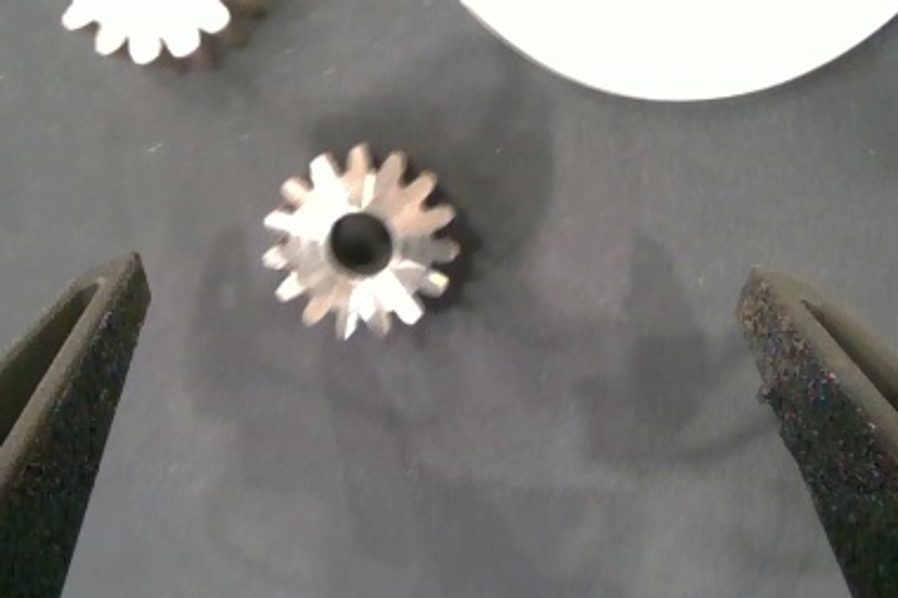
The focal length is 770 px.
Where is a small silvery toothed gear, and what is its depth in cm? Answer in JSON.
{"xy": [358, 225], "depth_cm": 17.4}
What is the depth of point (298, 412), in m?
0.205
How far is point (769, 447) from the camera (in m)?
0.208
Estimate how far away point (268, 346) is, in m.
0.200
